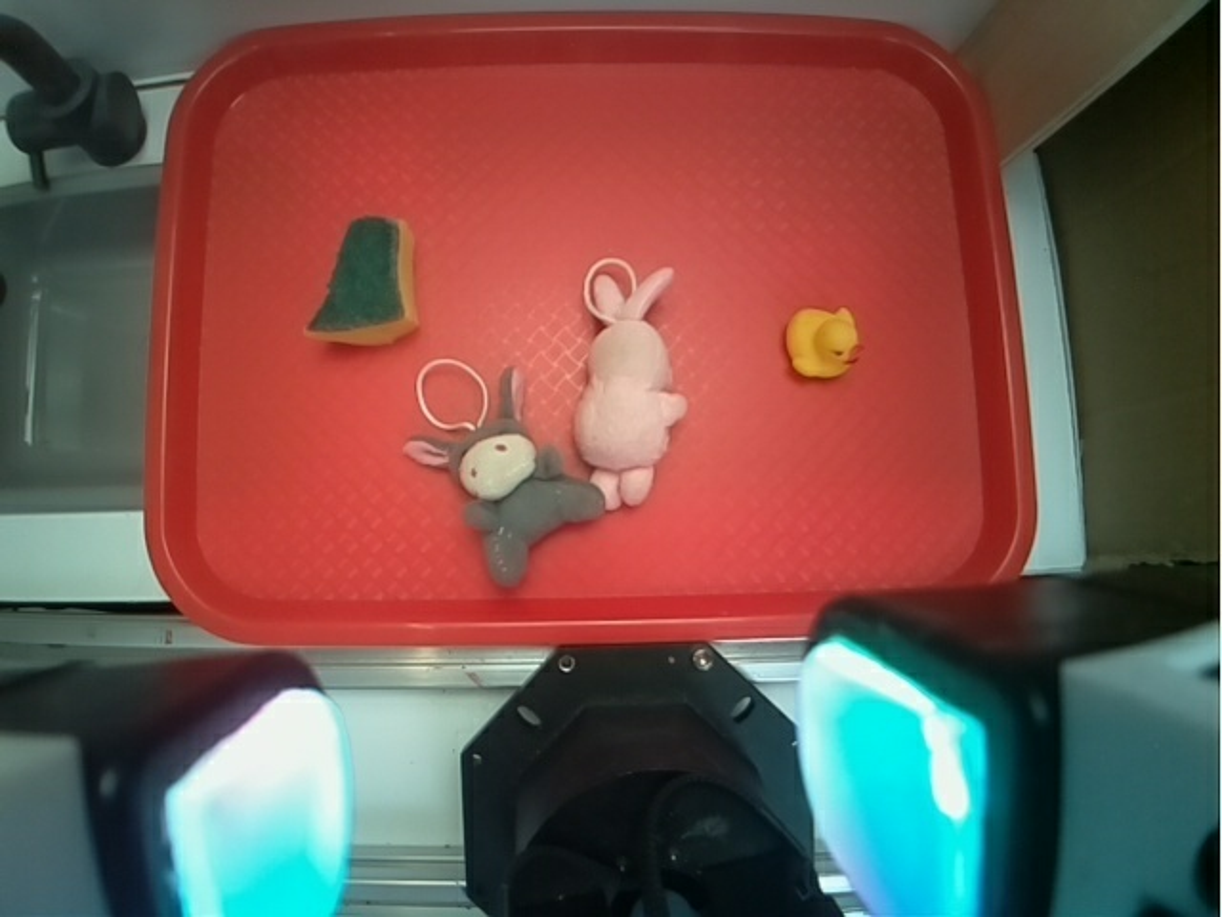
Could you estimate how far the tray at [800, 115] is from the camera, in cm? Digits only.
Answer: 30.6
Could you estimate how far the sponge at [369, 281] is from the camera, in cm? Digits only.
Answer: 26.6
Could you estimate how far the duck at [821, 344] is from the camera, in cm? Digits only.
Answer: 28.6
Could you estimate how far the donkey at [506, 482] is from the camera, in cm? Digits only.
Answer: 27.1
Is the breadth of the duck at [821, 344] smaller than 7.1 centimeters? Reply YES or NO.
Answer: YES
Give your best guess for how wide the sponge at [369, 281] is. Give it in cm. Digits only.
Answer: 3.5
